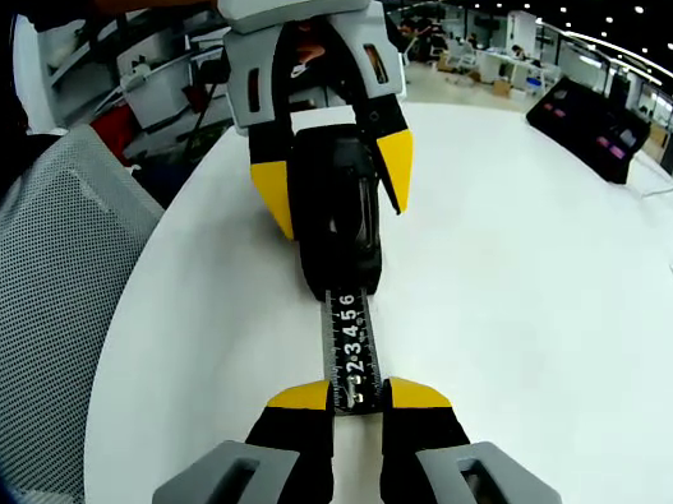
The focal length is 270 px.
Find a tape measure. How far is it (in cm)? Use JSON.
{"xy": [351, 363], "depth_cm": 12.2}
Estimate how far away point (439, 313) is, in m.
0.152
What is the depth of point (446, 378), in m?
0.124
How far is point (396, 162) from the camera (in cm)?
14.4
